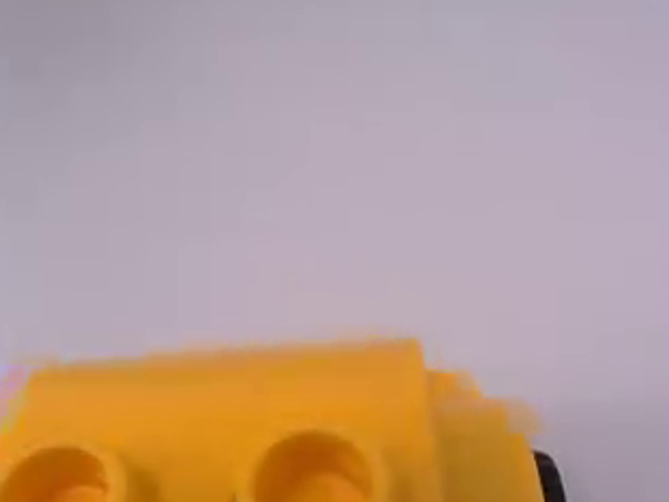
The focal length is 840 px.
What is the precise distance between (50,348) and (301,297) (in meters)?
0.048

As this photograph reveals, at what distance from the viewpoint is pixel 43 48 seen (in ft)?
0.691

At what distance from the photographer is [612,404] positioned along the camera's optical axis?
0.394 feet

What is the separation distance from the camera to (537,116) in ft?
0.515

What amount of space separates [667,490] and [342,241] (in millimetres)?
66

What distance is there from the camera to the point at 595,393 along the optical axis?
0.399 ft

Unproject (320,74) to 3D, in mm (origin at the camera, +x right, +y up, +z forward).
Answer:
(-3, 37, 179)

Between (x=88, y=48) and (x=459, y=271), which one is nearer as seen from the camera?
(x=459, y=271)

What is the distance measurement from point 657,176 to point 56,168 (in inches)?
4.71

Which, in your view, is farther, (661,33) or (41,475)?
(661,33)

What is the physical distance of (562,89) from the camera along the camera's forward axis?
160 millimetres

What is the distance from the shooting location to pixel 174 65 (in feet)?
0.632

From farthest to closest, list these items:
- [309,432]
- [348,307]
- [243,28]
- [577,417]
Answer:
[243,28], [348,307], [577,417], [309,432]

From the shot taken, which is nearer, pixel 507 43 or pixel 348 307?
pixel 348 307

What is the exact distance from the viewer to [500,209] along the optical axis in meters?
0.146

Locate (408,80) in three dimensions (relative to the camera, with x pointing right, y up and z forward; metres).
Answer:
(0.014, 0.034, 0.171)

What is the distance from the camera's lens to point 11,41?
21.6 centimetres

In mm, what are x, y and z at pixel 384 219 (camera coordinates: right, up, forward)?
(9, 5, 150)

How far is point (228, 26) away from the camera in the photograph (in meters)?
0.197

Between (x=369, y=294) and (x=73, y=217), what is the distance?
67 millimetres

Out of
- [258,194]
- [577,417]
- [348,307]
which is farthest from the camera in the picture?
[258,194]

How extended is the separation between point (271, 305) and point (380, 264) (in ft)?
0.065
